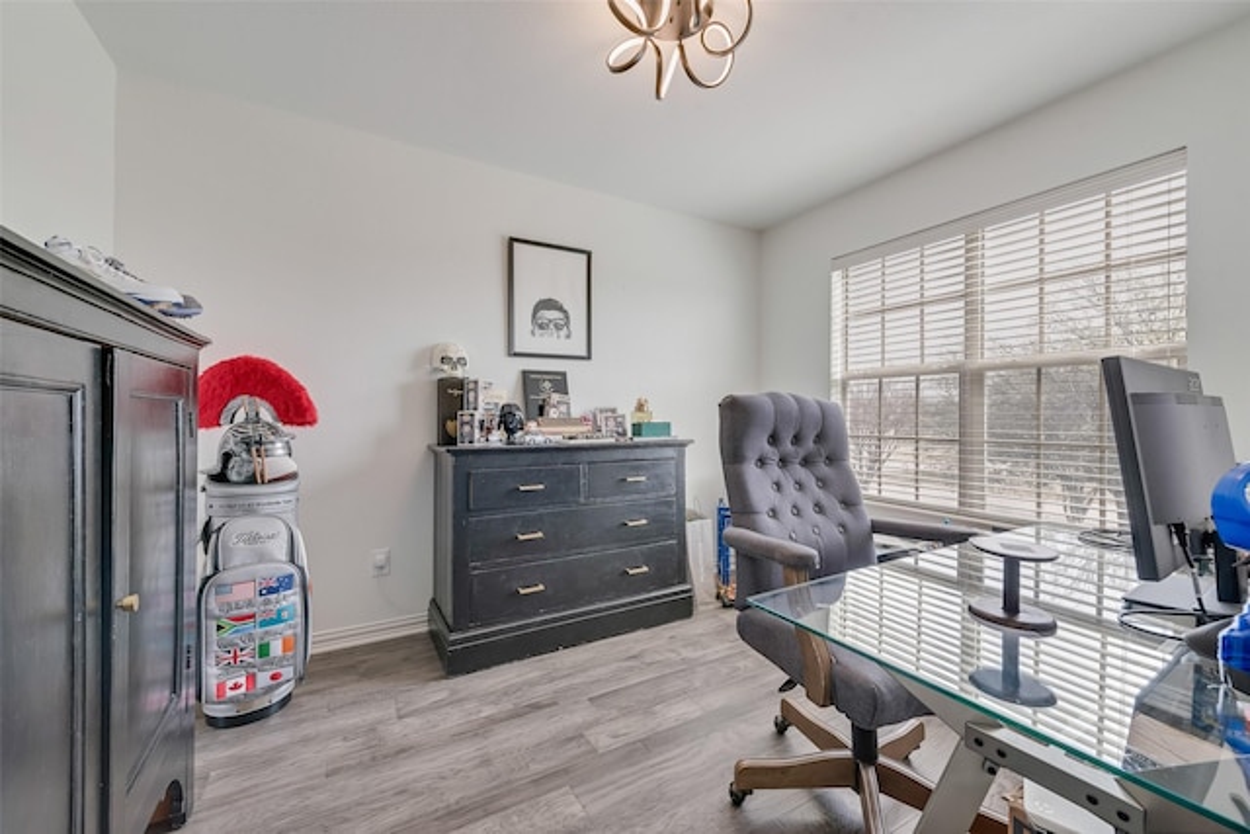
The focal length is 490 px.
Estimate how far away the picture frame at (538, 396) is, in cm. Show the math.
Opposite edges: (534, 369), (534, 419)
Physical span ≈ 29.0 cm
Apparent span = 419 - 369 = 50 px
Distance = focal length · physical span / apparent span = 490 · 29.0 / 50 = 284.2 cm
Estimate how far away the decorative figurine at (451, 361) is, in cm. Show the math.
Opposite edges: (430, 360), (467, 360)
Physical span ≈ 19.9 cm
Apparent span = 467 - 430 = 37 px
Distance = focal length · physical span / apparent span = 490 · 19.9 / 37 = 263.5 cm
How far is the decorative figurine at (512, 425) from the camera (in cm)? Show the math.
Opposite edges: (507, 402), (515, 442)
Physical span ≈ 21.2 cm
Apparent span = √((515 - 507)² + (442 - 402)²) = 41 px
Distance = focal length · physical span / apparent span = 490 · 21.2 / 41 = 253.4 cm
